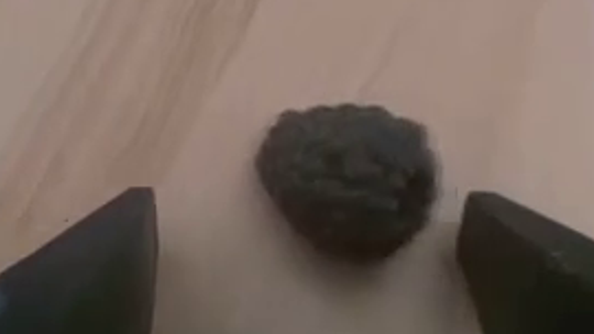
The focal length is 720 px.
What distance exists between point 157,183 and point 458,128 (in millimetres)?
51

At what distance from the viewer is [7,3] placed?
0.129 metres

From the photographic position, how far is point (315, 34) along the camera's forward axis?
128 mm

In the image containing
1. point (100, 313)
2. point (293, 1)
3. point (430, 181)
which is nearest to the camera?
point (100, 313)

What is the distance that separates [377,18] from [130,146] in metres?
0.050

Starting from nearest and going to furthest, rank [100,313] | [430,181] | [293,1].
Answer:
[100,313] < [430,181] < [293,1]

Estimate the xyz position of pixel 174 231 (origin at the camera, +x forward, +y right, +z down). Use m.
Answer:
(0.112, -0.019, 0.010)

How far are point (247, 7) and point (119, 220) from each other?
53 millimetres

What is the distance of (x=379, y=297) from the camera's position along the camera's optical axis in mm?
109

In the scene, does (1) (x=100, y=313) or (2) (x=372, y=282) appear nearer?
(1) (x=100, y=313)

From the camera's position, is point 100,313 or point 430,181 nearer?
point 100,313

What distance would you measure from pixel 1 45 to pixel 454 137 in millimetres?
81

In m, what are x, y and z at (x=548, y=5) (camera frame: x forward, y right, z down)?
(0.132, 0.045, -0.030)

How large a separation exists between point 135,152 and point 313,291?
37mm

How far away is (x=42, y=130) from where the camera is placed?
119mm

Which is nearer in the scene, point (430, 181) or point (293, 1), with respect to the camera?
point (430, 181)

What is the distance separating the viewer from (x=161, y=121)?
12.0 cm

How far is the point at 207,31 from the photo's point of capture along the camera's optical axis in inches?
5.03

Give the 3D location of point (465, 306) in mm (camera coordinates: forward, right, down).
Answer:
(109, 24, 20)

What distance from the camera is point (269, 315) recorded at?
10.7cm

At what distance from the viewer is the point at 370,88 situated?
4.88 inches

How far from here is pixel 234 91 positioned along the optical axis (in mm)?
123

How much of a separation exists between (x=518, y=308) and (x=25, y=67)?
8.9 centimetres
